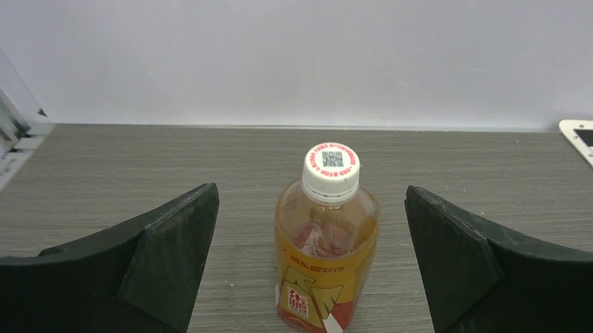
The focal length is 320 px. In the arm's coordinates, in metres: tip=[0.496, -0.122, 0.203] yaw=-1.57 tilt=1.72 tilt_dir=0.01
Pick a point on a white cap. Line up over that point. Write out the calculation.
White cap: at (332, 161)
Going straight down, the gripper lands at: (307, 256)
Offset right in the image ≈ 0.011 m
Offset up in the image ≈ 0.025 m
Image right, in the arm's axes = (cos(yaw), sin(yaw)) = (cos(-1.57), sin(-1.57)) = (0.001, -1.000)
Image up, in the arm's axes = (-sin(yaw), cos(yaw)) = (1.000, 0.001)
Move = offset right · image right + offset up · image up = 0.011 · (0.001, -1.000) + 0.025 · (1.000, 0.001) = (0.025, -0.011) m
Goal = tip + move = (0.496, -0.122) + (0.025, -0.011) = (0.521, -0.133) m
Distance to move = √(0.025² + (-0.011)²) = 0.027 m
Lined up before moving (within 0.02 m)? 0.027 ≥ 0.02, so no
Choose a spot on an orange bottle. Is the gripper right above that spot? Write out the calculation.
Orange bottle: at (327, 209)
Going straight down, the gripper lands at: (307, 256)
Offset right in the image ≈ 0.010 m
Offset up in the image ≈ 0.011 m
Image right, in the arm's axes = (cos(yaw), sin(yaw)) = (cos(-1.57), sin(-1.57)) = (0.001, -1.000)
Image up, in the arm's axes = (-sin(yaw), cos(yaw)) = (1.000, 0.001)
Move = offset right · image right + offset up · image up = 0.010 · (0.001, -1.000) + 0.011 · (1.000, 0.001) = (0.011, -0.010) m
Goal = tip + move = (0.496, -0.122) + (0.011, -0.010) = (0.507, -0.132) m
Distance to move = √(0.011² + (-0.010)²) = 0.015 m
Lined up (within 0.02 m)? 0.015 < 0.02, so yes
